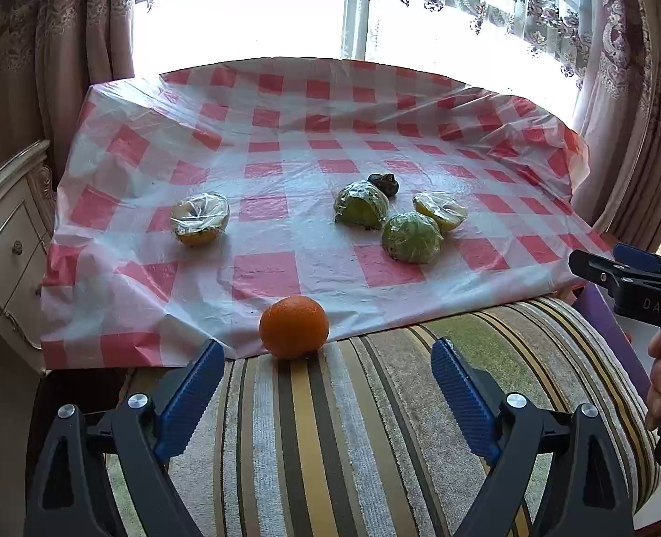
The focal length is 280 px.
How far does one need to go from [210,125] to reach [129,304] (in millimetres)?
428

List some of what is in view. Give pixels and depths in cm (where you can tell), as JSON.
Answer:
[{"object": "separate wrapped yellow fruit", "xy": [199, 219], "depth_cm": 25.1}, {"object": "yellow wrapped half fruit", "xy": [440, 210], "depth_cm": 29.3}, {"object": "small dark fruit", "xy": [384, 183]}, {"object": "orange", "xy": [294, 326], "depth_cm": 16.7}, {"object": "striped cushion", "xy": [373, 422], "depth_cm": 13.1}]

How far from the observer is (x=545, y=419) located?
5.5 cm

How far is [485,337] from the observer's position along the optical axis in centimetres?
18.2

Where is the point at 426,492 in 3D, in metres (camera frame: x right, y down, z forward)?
(0.044, 0.102, 0.095)

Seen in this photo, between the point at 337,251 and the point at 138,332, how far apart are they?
0.622ft

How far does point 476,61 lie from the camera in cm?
65.9

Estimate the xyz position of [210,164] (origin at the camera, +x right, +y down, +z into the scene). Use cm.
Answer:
(-19.5, -16.9, 41.5)

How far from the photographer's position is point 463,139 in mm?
613

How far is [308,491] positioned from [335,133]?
61.5cm

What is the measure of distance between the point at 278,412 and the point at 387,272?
16.1 cm

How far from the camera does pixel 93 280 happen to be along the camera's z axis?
0.600ft

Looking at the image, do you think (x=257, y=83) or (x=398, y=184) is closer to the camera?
(x=398, y=184)

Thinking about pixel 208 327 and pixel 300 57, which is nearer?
pixel 208 327

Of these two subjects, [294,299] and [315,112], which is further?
[315,112]

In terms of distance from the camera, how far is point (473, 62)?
66.1cm

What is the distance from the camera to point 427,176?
0.429m

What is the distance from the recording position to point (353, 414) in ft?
0.446
